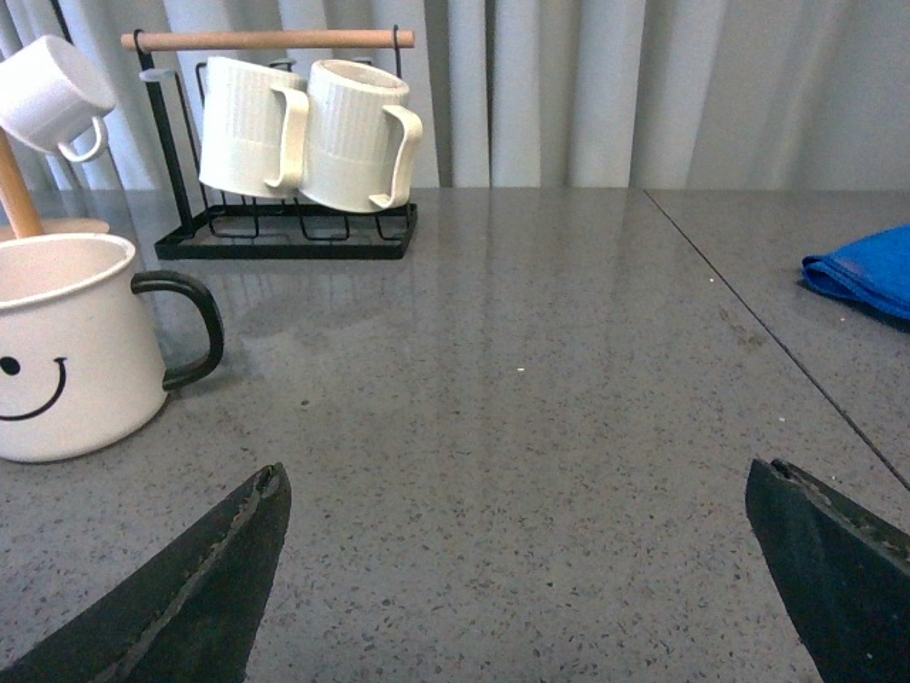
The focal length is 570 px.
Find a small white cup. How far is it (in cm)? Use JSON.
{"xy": [253, 120], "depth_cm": 43.2}
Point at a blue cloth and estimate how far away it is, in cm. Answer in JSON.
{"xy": [868, 271], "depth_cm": 39.6}
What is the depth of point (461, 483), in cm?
25.8
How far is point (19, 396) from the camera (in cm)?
24.2
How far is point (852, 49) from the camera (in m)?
0.662
